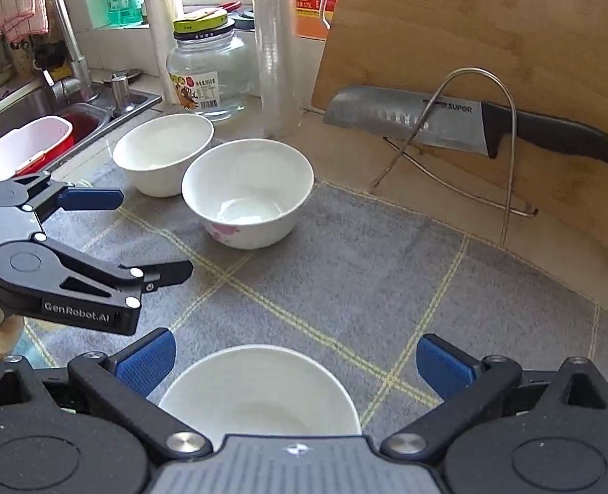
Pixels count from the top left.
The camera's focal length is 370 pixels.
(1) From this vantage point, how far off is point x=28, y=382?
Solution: It's roughly 6.4 cm from the lens.
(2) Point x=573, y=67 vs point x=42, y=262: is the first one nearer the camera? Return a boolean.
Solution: False
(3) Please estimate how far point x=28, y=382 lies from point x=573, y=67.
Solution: 36.8 cm or so.
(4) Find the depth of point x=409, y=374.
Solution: Maybe 24.2 cm.
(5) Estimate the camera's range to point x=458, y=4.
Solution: That's 26.1 cm.
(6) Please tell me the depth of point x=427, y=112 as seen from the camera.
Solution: Roughly 30.3 cm.
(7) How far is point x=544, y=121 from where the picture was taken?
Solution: Estimated at 23.6 cm.
